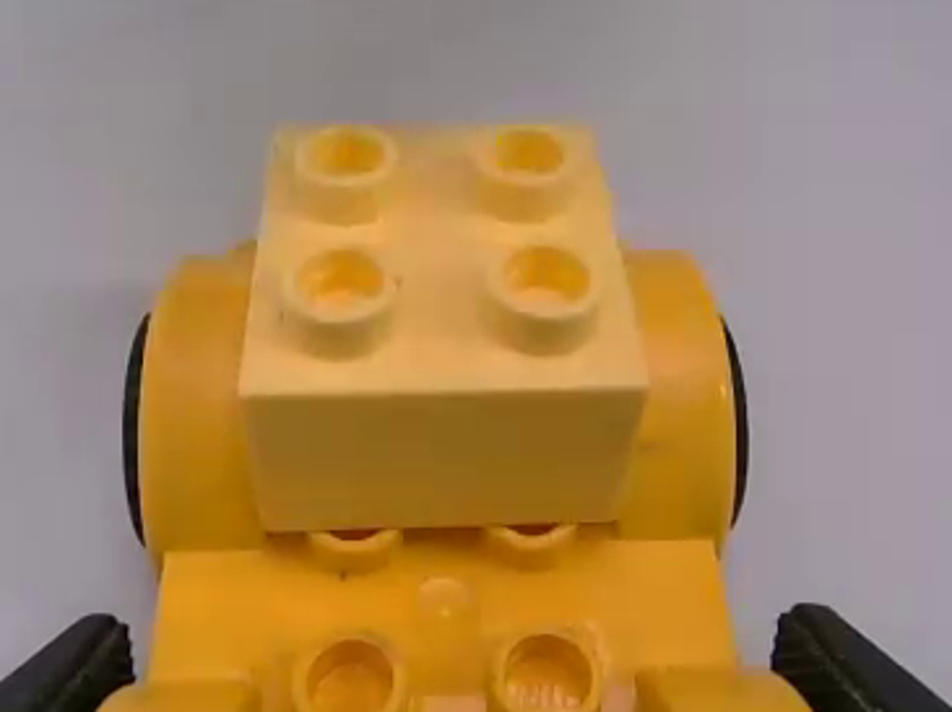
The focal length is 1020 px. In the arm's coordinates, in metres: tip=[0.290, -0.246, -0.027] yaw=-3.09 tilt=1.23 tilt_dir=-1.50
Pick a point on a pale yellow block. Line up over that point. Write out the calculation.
Pale yellow block: at (448, 453)
Going straight down, the gripper lands at: (461, 668)
Gap right in the image ≈ -0.001 m
Gap up in the image ≈ 0.009 m
Image right, in the arm's axes = (cos(yaw), sin(yaw)) = (cos(-3.09), sin(-3.09)) = (-0.999, -0.052)
Image up, in the arm's axes = (-sin(yaw), cos(yaw)) = (0.052, -0.999)
Move = gap right × image right + gap up × image up = -0.001 × (-0.999, -0.052) + 0.009 × (0.052, -0.999) = (0.001, -0.009) m
Goal = tip + move = (0.290, -0.246) + (0.001, -0.009) = (0.291, -0.255) m
Length of the move = √(0.001² + (-0.009)²) = 0.009 m
Already lined up (within 0.02 m)? 0.009 < 0.02, so yes
